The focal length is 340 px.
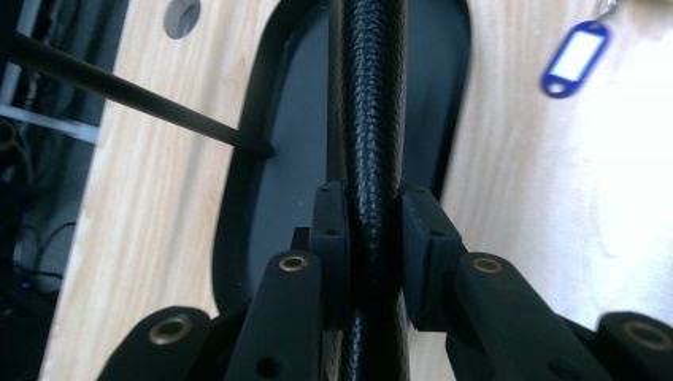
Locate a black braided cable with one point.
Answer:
(369, 119)

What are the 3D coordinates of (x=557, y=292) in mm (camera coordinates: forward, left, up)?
(196, -128, -59)

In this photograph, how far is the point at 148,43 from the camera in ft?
1.181

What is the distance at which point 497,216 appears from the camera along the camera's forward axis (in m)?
0.213

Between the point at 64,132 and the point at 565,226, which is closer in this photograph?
the point at 565,226

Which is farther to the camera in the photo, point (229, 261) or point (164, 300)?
point (164, 300)

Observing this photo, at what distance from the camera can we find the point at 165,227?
12.64 inches

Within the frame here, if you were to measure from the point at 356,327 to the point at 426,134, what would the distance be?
0.560ft

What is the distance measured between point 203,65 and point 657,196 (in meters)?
0.351

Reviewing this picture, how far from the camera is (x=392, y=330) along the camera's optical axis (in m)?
0.092

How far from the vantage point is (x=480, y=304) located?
2.40 inches

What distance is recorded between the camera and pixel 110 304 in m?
0.338

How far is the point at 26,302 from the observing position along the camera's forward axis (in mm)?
1252

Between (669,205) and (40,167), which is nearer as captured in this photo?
(669,205)

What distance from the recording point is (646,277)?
0.181m

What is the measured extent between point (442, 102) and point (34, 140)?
1.981 metres

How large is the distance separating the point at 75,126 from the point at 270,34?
5.071 feet

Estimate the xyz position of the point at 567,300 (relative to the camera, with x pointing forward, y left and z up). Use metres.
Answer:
(0.194, -0.132, -0.063)
